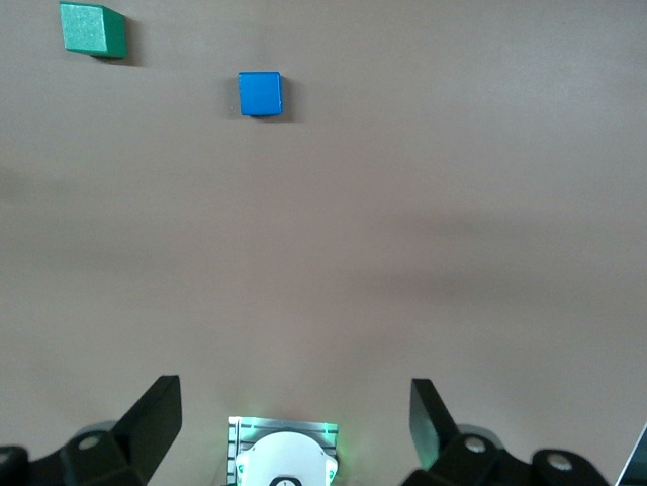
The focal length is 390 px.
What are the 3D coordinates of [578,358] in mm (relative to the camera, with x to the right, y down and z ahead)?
(432, 196, 663)

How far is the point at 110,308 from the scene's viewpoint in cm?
61.0

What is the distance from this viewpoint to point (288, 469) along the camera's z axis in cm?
63.4

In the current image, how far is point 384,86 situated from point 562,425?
0.674 meters

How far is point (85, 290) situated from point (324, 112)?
45.0 cm

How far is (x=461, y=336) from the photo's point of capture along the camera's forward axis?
643 millimetres

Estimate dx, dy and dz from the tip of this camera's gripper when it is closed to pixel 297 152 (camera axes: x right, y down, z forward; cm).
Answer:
(-2.9, -18.7, 37.8)

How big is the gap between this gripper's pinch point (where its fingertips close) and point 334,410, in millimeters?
570

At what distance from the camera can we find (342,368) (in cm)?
65.7

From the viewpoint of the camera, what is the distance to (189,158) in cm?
54.0

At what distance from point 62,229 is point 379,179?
0.467 m

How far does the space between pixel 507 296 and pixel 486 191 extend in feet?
0.582

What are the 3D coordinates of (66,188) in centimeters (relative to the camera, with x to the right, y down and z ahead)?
(-36.8, -7.9, 54.8)

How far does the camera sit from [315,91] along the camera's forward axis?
51.7cm

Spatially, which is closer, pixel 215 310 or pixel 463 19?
pixel 463 19

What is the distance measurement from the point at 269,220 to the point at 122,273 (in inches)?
9.50

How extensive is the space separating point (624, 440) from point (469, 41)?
30.00 inches

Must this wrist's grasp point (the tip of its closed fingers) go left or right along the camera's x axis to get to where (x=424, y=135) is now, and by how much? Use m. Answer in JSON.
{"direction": "right", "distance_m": 0.146}

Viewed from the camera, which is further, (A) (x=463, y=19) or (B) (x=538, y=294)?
(B) (x=538, y=294)

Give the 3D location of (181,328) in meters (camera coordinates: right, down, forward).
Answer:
(-0.232, 0.134, 0.624)

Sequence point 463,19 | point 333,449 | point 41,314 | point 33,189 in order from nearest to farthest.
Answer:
point 463,19, point 33,189, point 41,314, point 333,449

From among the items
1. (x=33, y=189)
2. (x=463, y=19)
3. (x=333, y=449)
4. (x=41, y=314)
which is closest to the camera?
(x=463, y=19)

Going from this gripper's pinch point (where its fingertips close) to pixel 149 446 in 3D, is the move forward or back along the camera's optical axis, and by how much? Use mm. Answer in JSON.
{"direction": "back", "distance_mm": 43}

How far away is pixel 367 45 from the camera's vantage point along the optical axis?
501 millimetres

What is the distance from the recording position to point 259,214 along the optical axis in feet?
1.863

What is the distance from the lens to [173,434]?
0.468ft

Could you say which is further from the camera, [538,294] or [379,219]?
[538,294]
